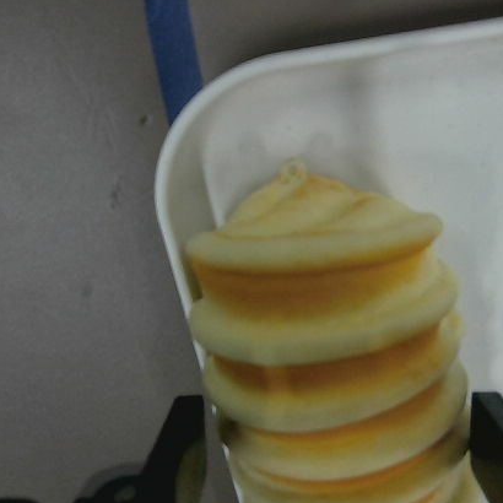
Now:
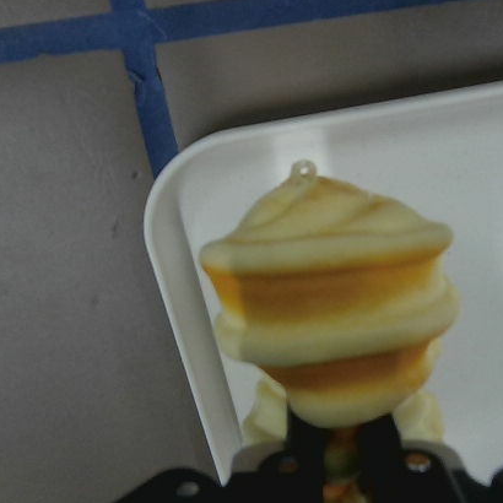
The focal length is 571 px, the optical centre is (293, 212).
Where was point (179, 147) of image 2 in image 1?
[204, 81]
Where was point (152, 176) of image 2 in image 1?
[167, 121]
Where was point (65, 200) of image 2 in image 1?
[48, 153]
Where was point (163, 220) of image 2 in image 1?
[181, 182]
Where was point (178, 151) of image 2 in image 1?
[202, 86]
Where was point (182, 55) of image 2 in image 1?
out of view
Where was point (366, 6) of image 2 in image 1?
out of view
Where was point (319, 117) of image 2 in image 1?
[403, 38]
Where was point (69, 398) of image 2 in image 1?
[53, 414]
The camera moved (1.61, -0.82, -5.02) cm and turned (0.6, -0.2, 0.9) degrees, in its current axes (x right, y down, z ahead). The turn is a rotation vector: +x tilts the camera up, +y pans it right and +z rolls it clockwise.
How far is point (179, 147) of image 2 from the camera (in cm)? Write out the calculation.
Same point in image 1: (204, 81)
Lens distortion: small
Corrected for the turn = (204, 81) rotated by (-0.6, 0.2, -0.9) degrees = (204, 89)
Disparity in y = 89 - 147 = -58 px
Pixels from centre = 89 - 212 = -123 px
Depth = (focal length * move down - pixels from centre * move ahead) / disparity = (571 * (-0.82) - (-123) * (-5.02)) / (-58) = (-468.22 - 617.46) / (-58) = -1085.68 / (-58) = 18.7 cm
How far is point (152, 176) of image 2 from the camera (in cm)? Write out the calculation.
Same point in image 1: (167, 121)
Lens distortion: small
Corrected for the turn = (167, 121) rotated by (-0.6, 0.2, -0.9) degrees = (168, 129)
Disparity in y = 129 - 176 = -47 px
Pixels from centre = 129 - 212 = -83 px
Depth = (focal length * move down - pixels from centre * move ahead) / disparity = (571 * (-0.82) - (-83) * (-5.02)) / (-47) = (-468.22 - 416.66) / (-47) = -884.88 / (-47) = 18.8 cm
